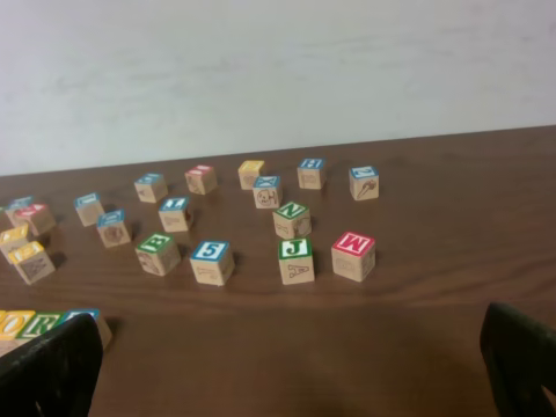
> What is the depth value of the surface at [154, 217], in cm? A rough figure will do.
49 cm
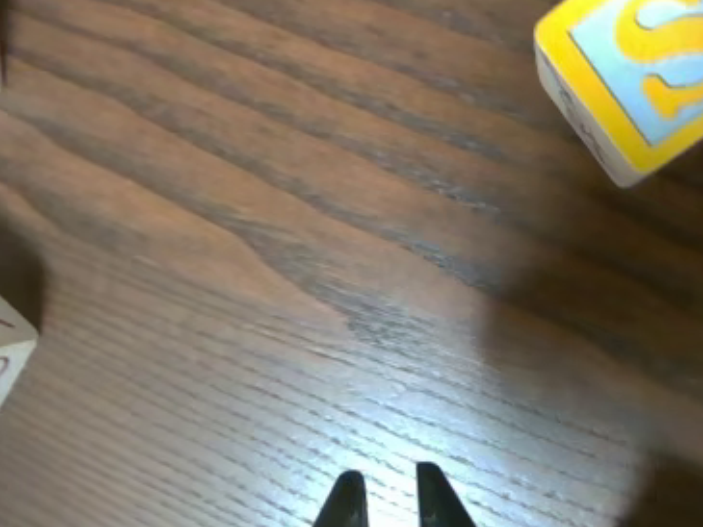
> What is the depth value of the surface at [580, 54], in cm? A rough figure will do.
10 cm
